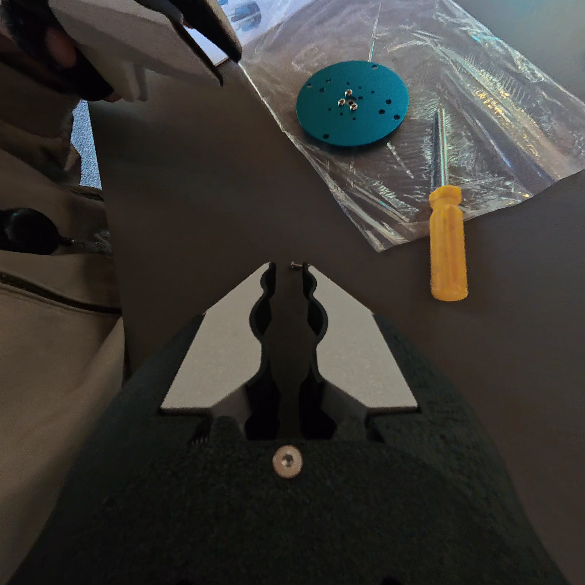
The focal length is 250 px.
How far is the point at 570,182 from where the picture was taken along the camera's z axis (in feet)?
0.49

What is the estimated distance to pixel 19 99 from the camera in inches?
6.88

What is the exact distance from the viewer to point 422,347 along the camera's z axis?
0.449 ft

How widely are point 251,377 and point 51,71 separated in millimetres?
198

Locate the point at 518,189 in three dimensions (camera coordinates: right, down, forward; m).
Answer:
(0.141, -0.064, 0.153)

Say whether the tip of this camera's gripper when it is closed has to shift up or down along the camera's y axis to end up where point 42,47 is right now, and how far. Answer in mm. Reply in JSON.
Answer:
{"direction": "up", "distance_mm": 108}

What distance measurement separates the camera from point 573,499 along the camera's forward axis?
11.3cm

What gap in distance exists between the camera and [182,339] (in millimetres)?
84

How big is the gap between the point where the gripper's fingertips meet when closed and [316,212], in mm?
44

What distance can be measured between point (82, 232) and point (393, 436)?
0.772 feet

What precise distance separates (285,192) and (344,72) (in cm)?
10.8

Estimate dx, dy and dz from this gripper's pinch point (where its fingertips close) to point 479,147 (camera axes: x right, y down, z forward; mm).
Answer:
(126, -82, 12)

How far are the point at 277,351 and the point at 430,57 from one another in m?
0.25

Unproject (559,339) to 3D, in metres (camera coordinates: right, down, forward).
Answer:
(0.142, 0.025, 0.130)

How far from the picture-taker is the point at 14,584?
39mm

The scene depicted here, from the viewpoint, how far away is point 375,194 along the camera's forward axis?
16.4cm

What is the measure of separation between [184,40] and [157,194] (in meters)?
0.10

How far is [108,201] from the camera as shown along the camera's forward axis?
187mm

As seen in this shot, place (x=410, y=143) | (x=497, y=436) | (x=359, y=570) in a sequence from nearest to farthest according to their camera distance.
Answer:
(x=359, y=570)
(x=497, y=436)
(x=410, y=143)

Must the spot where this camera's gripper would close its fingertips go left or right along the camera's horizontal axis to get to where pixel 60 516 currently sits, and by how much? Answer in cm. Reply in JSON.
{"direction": "left", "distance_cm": 4.2}

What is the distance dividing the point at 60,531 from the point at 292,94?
0.25m

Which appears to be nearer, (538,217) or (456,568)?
(456,568)

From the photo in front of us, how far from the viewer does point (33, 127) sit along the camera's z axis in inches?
7.52

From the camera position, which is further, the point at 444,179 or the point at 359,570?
the point at 444,179

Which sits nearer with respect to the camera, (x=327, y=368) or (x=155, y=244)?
(x=327, y=368)

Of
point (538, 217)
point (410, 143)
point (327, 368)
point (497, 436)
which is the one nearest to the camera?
point (327, 368)

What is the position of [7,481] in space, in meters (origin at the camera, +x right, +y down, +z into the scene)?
(-0.120, 0.080, 0.103)
